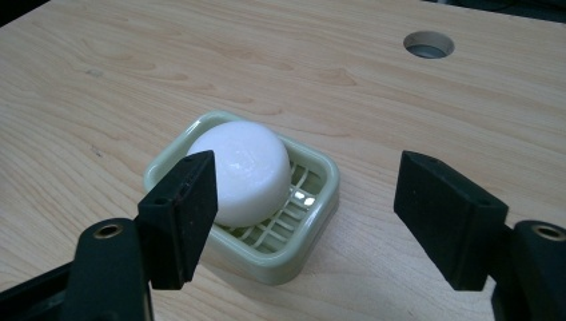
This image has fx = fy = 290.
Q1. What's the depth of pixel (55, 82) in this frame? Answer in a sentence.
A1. Pixel (55, 82) has a depth from the camera of 32.8 cm.

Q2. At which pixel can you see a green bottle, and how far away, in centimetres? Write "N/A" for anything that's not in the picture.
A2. N/A

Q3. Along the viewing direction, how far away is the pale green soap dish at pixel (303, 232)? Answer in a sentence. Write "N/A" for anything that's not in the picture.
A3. From where the picture was taken, the pale green soap dish at pixel (303, 232) is about 16.5 cm away.

